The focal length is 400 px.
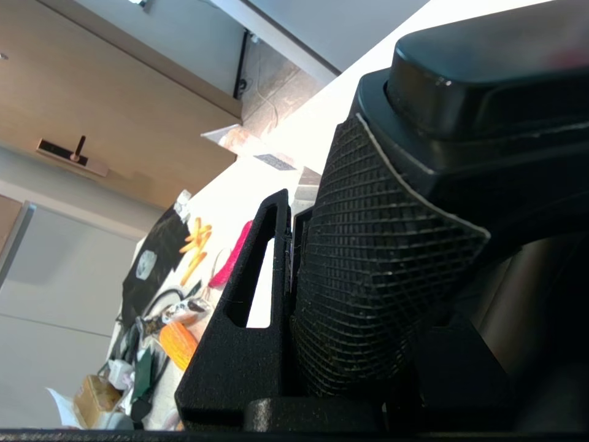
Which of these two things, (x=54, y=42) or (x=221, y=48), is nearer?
(x=54, y=42)

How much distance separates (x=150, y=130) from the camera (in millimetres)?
2604

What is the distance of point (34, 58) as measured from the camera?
7.233 feet

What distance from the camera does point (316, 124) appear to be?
615 mm

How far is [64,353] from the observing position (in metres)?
1.70

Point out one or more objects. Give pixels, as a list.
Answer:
- textured handle (383, 264)

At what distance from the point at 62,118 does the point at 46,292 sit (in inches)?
40.53

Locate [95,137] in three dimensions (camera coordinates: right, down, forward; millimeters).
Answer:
(-1167, -490, 2320)

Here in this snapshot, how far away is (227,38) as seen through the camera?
12.032 ft

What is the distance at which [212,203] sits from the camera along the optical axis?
81.2 cm

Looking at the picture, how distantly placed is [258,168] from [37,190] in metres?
1.90

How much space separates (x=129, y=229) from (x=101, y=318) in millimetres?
620

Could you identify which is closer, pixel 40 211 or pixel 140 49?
pixel 40 211

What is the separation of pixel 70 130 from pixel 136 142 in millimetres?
385

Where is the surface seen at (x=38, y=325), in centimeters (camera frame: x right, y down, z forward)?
(-109.7, 45.0, 167.7)

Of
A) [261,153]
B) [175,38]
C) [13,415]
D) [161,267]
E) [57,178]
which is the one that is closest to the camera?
[261,153]

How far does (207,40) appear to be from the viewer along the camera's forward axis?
3.47 metres

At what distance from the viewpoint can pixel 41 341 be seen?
1.66m
